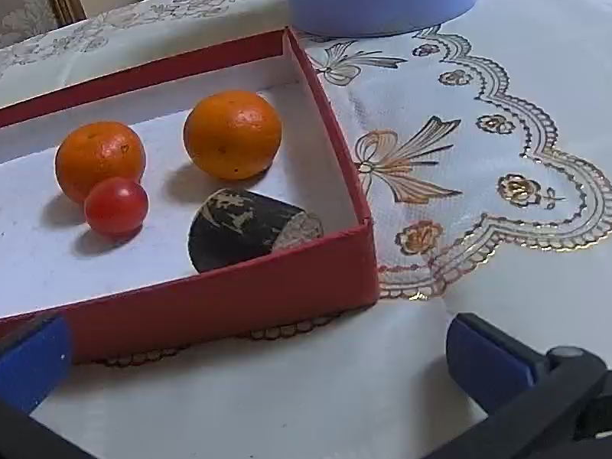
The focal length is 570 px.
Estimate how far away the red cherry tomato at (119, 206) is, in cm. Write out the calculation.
True size: about 2.9 cm
Edges: (83, 206), (148, 206)
Size in the image = 148 - 83 = 65 px
Distance from the camera = focal length * true size / size in the image = 570 * 2.9 / 65 = 25.4 cm
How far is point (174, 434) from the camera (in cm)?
15.8
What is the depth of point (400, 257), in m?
0.20
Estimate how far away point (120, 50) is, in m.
0.50
